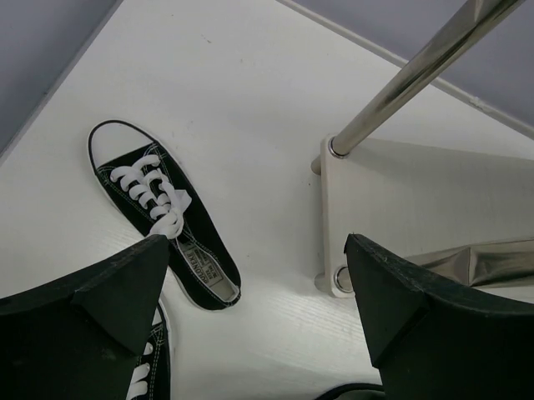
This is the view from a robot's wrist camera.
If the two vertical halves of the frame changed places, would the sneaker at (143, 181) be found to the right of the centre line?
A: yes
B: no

A

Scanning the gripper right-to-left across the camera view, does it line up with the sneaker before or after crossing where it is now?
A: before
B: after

B

